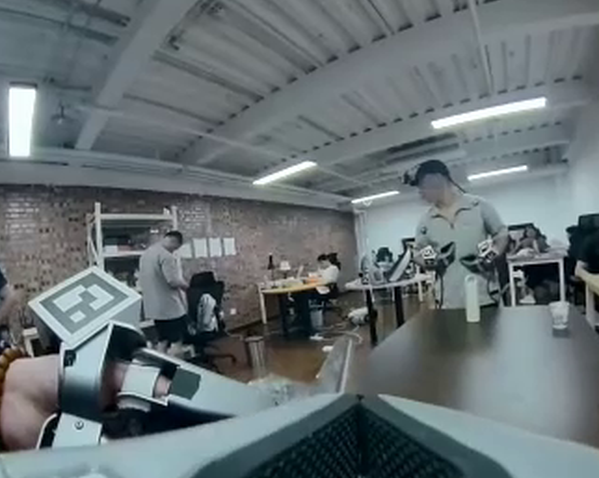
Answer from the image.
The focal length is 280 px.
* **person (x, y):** column 447, row 235
